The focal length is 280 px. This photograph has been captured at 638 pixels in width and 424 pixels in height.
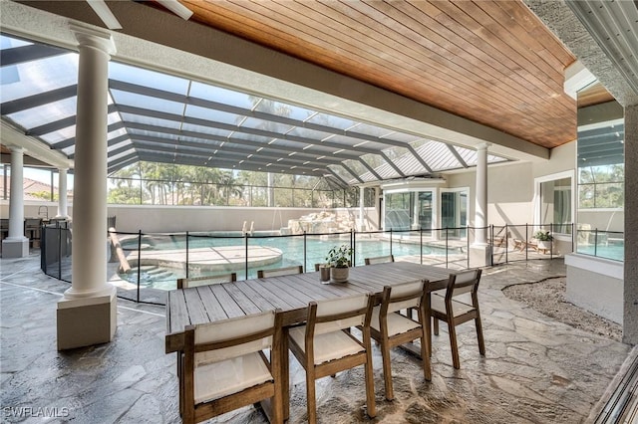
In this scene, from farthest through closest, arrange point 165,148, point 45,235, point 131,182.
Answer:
point 131,182 → point 165,148 → point 45,235

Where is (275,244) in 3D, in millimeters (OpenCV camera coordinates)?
(-1920, 1435, 12211)

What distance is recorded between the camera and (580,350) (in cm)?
281

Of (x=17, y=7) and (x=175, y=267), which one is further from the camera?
(x=175, y=267)

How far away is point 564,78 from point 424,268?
11.6ft

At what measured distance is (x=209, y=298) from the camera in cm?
211

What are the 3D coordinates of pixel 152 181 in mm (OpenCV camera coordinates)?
(-9338, -1700, 15422)

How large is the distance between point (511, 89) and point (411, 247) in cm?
786

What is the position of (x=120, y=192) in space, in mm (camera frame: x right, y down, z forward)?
(-10643, -1040, 14758)

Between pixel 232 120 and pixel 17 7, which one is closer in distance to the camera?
pixel 17 7

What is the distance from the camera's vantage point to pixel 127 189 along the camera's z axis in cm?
1490

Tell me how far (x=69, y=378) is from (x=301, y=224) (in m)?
13.7

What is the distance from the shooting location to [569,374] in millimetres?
2400

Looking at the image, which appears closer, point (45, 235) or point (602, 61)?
point (602, 61)

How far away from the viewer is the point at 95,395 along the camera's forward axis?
2072 millimetres

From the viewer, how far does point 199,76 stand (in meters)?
3.39

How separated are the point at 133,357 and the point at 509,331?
13.3 feet

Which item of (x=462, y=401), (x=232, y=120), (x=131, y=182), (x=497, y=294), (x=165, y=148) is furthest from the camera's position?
(x=131, y=182)

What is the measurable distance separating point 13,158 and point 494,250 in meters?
14.4

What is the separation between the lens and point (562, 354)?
274 centimetres

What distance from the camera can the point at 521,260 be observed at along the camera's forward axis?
7.75 meters

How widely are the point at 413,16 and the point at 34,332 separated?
5.19 m

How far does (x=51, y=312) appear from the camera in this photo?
3.66 m
